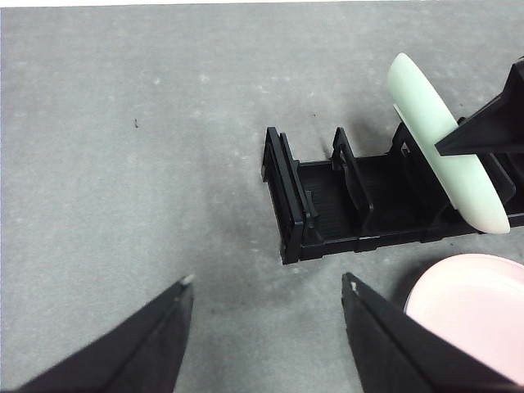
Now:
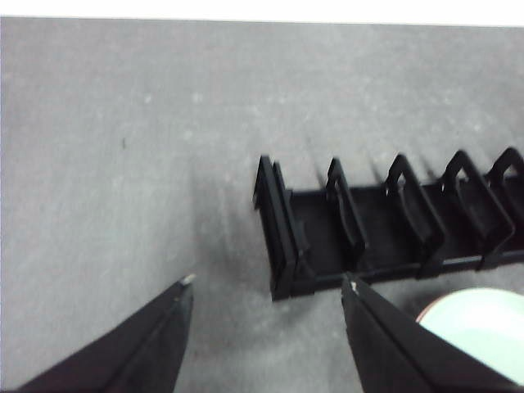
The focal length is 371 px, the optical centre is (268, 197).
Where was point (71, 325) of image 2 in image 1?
[96, 288]
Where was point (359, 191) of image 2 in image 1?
[364, 160]
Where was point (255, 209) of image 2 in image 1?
[264, 180]
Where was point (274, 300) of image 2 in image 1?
[284, 263]
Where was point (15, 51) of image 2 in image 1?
[29, 41]
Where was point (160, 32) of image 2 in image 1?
[166, 17]
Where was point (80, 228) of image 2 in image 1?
[99, 202]
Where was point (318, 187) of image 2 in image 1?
[324, 158]
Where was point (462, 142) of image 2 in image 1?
[465, 113]
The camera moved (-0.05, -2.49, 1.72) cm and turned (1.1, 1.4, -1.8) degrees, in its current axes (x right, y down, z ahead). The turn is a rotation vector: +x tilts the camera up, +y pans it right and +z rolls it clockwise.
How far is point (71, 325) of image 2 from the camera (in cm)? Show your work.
In image 1: (96, 288)
Lens distortion: small
With the camera's turn undone = (96, 288) rotated by (-1.1, -1.4, 1.8) degrees = (81, 291)
Shift in y = 291 - 325 = -34 px
Pixels from centre = 291 - 197 = 94 px
Depth = (focal length · move down - pixels from centre · move ahead) / shift = (371 · (-2.49) - 94 · 1.72) / (-34) = (-923.79 - 161.68) / (-34) = -1085.47 / (-34) = 31.9 cm
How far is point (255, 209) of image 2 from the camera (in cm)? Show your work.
In image 1: (264, 180)
Lens distortion: small
With the camera's turn undone = (264, 180) rotated by (-1.1, -1.4, 1.8) degrees = (255, 187)
Shift in y = 187 - 209 = -22 px
Pixels from centre = 187 - 197 = -10 px
Depth = (focal length · move down - pixels from centre · move ahead) / shift = (371 · (-2.49) - (-10) · 1.72) / (-22) = (-923.79 - (-17.2)) / (-22) = -906.59 / (-22) = 41.2 cm
